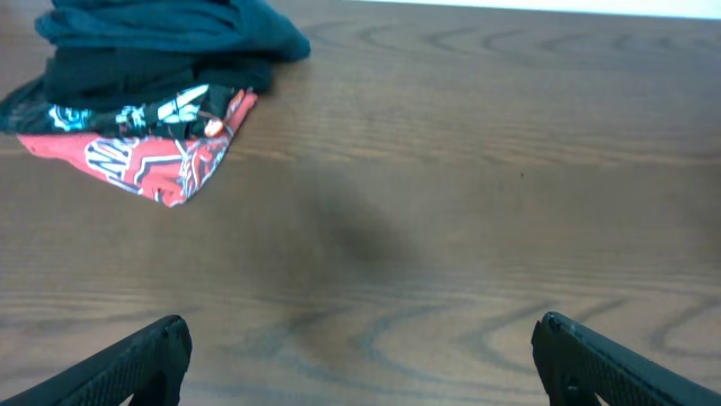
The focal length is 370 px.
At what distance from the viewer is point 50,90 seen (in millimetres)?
369

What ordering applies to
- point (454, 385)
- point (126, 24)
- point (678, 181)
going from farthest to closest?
point (678, 181)
point (126, 24)
point (454, 385)

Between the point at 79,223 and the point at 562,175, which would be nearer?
the point at 79,223

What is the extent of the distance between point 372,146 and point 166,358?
407mm

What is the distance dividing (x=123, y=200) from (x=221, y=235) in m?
0.12

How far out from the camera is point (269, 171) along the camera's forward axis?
441 mm

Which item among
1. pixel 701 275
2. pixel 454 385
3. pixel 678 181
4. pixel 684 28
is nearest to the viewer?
pixel 454 385

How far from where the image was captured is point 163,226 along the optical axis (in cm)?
39.5

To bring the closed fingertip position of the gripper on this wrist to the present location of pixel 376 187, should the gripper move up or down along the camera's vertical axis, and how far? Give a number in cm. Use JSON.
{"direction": "up", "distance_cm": 5.3}

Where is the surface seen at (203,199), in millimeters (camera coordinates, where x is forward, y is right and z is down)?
(415, -182, -6)

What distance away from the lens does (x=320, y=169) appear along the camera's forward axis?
1.472 feet

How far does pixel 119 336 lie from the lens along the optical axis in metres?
0.34

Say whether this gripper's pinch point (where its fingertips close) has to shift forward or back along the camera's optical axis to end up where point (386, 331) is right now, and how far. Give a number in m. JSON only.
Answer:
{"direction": "forward", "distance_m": 0.263}

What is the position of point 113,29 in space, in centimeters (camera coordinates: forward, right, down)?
(36.9, -25.5, -17.7)

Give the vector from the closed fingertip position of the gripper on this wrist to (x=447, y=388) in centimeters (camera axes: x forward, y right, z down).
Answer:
(24.2, 7.9, 13.7)

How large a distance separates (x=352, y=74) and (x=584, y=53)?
1.294 ft

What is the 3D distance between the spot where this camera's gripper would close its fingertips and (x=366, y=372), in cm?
27.3

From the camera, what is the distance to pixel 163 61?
0.38 metres

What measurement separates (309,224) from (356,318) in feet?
0.38

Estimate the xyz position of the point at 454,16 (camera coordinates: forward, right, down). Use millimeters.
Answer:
(626, 156, -322)

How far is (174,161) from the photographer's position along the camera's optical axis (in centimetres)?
40.4

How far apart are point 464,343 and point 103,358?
0.34 meters

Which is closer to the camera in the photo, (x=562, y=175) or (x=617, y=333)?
(x=617, y=333)

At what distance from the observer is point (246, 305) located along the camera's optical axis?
360mm

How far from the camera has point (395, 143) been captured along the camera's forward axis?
477mm

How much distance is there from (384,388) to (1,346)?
0.35 m

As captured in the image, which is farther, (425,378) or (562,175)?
(562,175)
